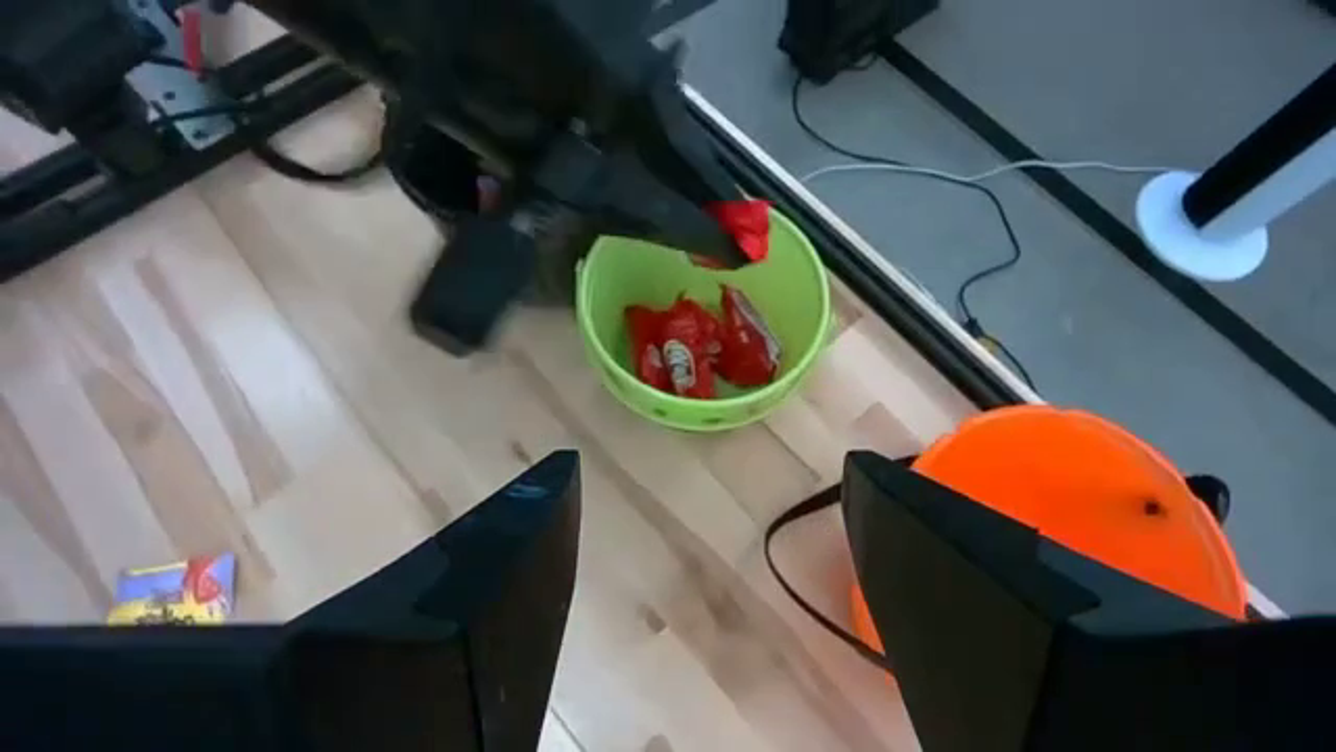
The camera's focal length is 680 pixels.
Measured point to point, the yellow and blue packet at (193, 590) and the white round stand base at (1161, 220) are one hundred ninety-three centimetres apart.
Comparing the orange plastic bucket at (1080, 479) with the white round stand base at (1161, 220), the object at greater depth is the white round stand base.
